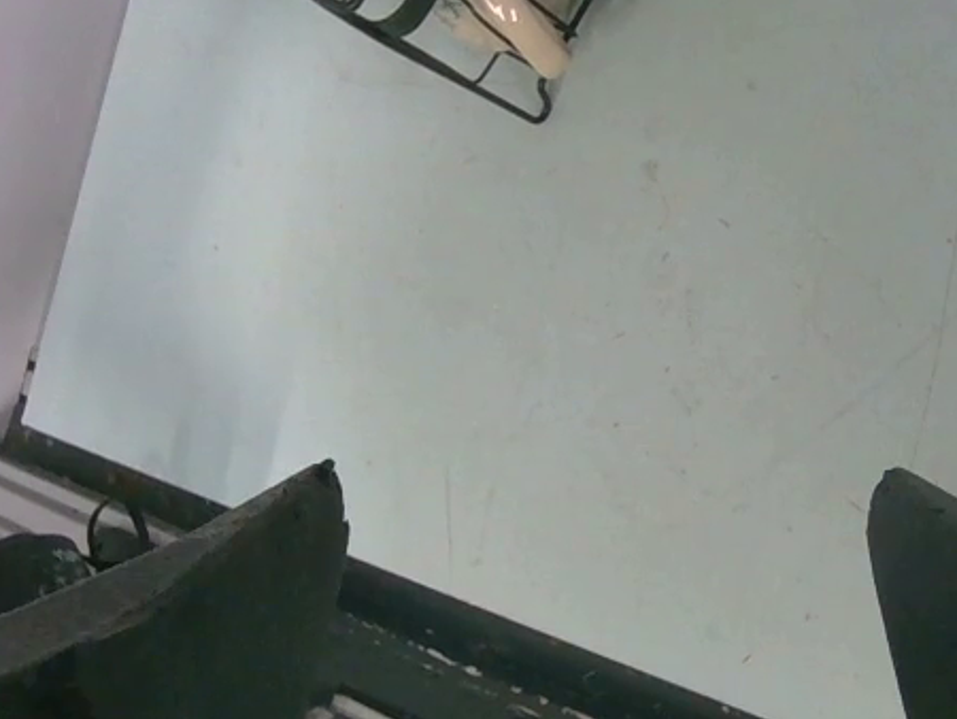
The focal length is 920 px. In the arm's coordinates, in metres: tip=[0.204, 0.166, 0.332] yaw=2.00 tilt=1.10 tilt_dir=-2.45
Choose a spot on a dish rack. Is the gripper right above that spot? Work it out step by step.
Dish rack: at (377, 1)
Going straight down, the gripper lands at: (908, 509)
Offset right in the image ≈ -0.190 m
Offset up in the image ≈ 0.220 m
Image right, in the arm's axes = (cos(yaw), sin(yaw)) = (cos(2.00), sin(2.00)) = (-0.416, 0.909)
Image up, in the arm's axes = (-sin(yaw), cos(yaw)) = (-0.909, -0.416)
Move = offset right × image right + offset up × image up = -0.190 × (-0.416, 0.909) + 0.220 × (-0.909, -0.416) = (-0.121, -0.264) m
Target = tip + move = (0.204, 0.166) + (-0.121, -0.264) = (0.083, -0.098) m
Distance to move = √((-0.121)² + (-0.264)²) = 0.290 m
Lined up (within 0.02 m)? 0.290 ≥ 0.02, so no
